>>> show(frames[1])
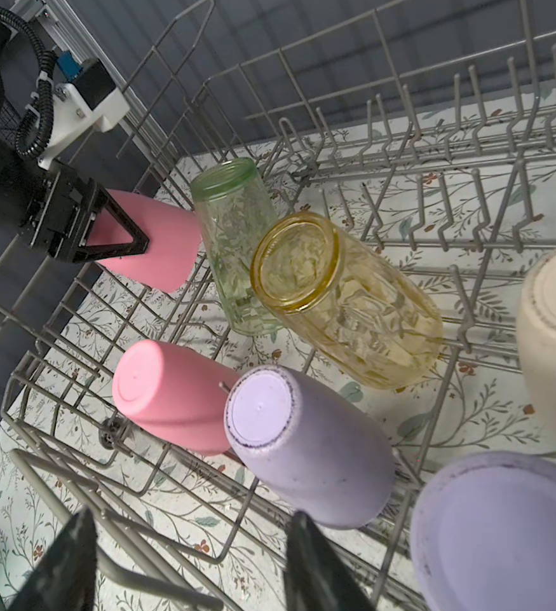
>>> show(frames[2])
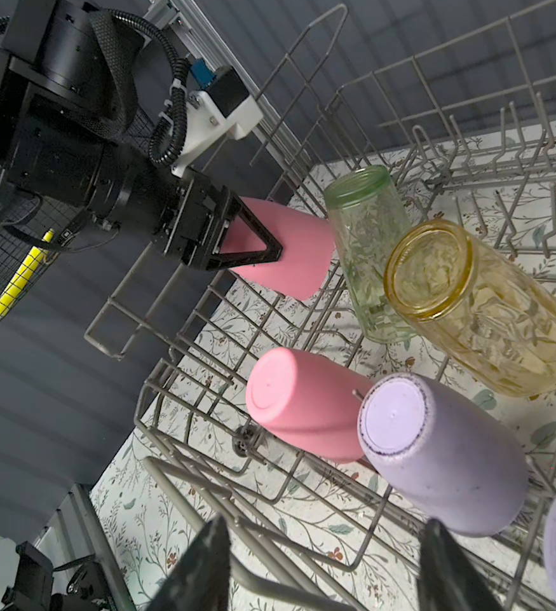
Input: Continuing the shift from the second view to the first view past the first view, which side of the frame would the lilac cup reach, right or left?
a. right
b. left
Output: b.
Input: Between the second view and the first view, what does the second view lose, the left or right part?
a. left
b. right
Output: b.
